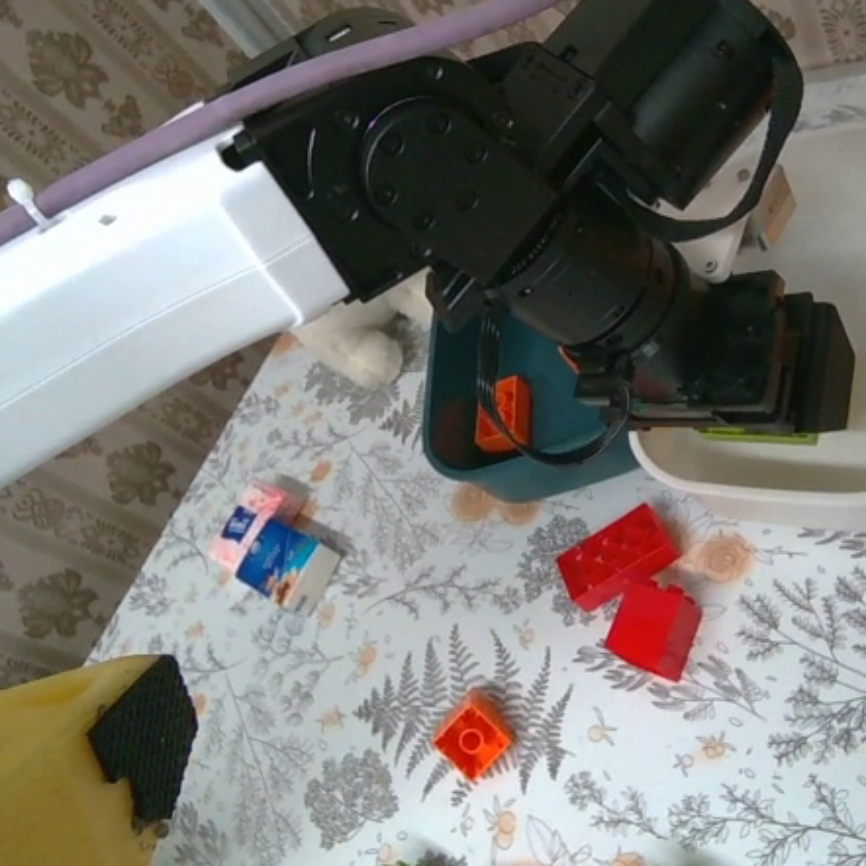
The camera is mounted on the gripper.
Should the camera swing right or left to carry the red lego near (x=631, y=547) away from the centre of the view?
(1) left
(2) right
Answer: 1
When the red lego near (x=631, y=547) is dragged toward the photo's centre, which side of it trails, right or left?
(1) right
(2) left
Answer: 1
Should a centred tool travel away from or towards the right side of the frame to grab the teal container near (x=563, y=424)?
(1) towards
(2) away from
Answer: 1
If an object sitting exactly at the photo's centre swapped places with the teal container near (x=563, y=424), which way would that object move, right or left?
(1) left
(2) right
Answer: 2
